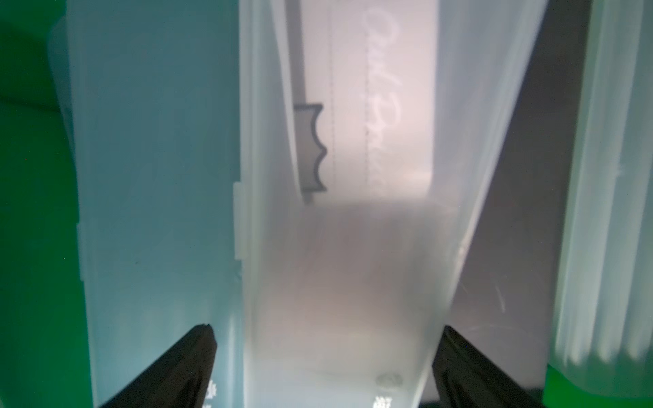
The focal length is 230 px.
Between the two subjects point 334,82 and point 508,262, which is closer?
point 334,82

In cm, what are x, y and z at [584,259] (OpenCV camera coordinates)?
(13.3, 2.6, 11.6)

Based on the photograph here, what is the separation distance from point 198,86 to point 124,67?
35 millimetres

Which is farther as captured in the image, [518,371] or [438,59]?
[518,371]

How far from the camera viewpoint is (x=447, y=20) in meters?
0.084

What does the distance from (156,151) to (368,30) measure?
10.7cm

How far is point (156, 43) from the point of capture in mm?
103

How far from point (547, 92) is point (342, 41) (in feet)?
0.321

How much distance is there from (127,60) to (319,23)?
91 millimetres

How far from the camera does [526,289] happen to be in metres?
0.114

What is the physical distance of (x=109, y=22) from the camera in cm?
10.2

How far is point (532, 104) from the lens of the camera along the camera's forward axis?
0.344 ft

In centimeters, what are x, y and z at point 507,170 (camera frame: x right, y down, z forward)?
(8.8, -1.6, 10.9)

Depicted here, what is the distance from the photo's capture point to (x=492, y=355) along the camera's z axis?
0.121m

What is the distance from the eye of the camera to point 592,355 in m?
0.123

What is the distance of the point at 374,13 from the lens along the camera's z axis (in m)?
0.080
